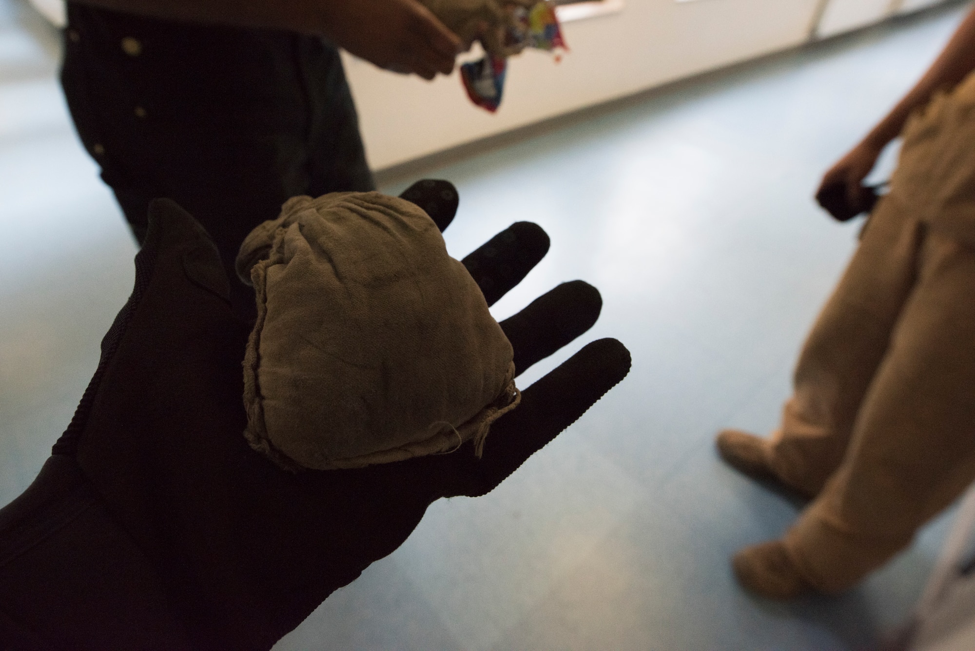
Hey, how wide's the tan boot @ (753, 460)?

Close to 10.1 cm.

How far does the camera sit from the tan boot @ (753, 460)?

Estimated at 145.0 cm.

